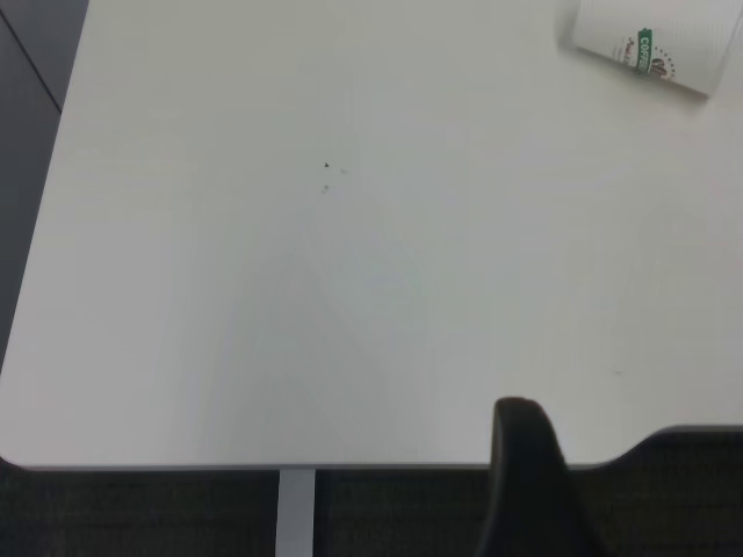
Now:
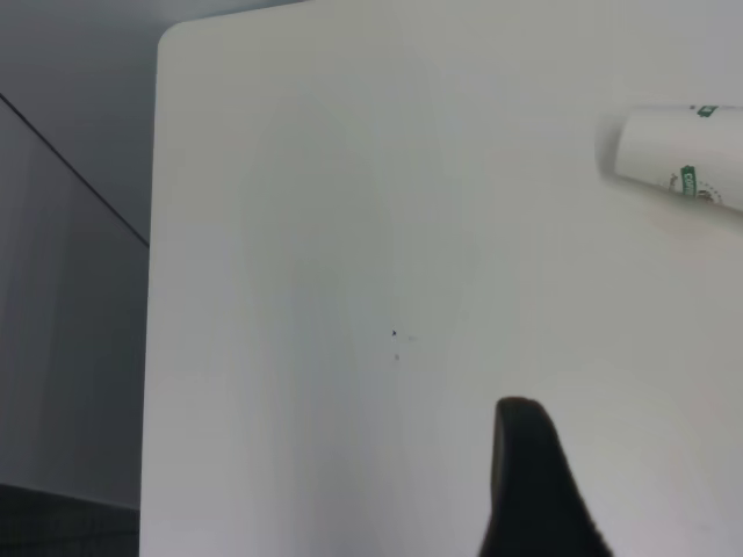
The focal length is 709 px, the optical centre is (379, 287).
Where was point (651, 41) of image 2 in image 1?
out of view
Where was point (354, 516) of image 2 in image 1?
[255, 333]
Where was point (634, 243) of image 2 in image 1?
[582, 113]
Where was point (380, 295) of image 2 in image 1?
[316, 130]
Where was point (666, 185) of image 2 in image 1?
[622, 54]
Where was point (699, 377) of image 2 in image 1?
[630, 240]
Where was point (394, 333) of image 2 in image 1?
[325, 167]
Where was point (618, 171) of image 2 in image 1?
[575, 40]
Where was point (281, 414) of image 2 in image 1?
[191, 229]
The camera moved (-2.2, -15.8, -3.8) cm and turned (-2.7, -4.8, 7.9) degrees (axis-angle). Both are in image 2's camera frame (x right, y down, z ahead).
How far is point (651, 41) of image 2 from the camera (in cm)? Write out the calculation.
Same point in image 1: out of view, so can't triangulate
Depth ≈ 68.0 cm
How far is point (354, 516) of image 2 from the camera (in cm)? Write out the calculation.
Same point in image 1: (255, 333)
Lens distortion: small
Without the rotation = (255, 333) rotated by (2.7, 4.8, -7.9) degrees = (321, 312)
Disparity in y = 312 − 516 = -204 px
Pixels from centre = 312 − 287 = 25 px
Depth = (focal length × move down − pixels from centre × move ahead) ÷ disparity = (709 × (-15.8) − 25 × (-3.8)) ÷ (-204) = (-11202.2 − (-95)) ÷ (-204) = -11107.2 ÷ (-204) = 54.4 cm
